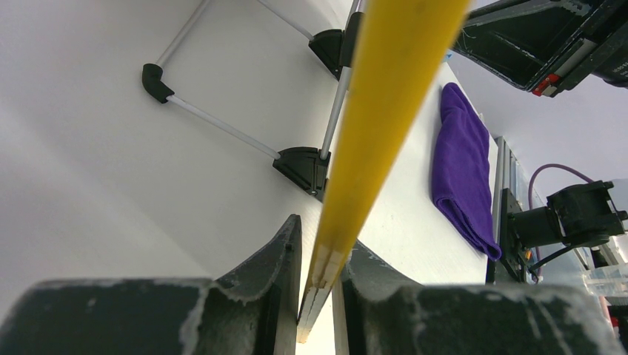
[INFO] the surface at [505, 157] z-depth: 71.8 cm
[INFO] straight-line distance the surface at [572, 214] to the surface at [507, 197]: 12.1 cm
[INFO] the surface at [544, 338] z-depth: 3.0 cm
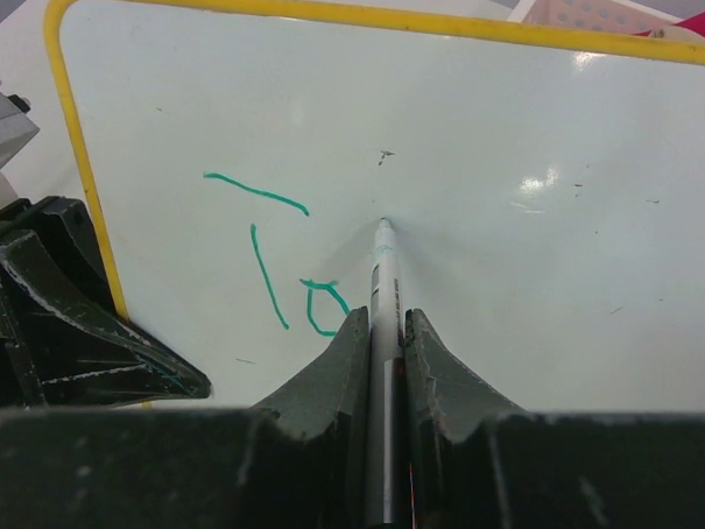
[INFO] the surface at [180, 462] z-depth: 3.2 cm
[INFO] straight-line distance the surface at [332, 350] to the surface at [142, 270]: 18.2 cm
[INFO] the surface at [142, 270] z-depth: 26.0 cm
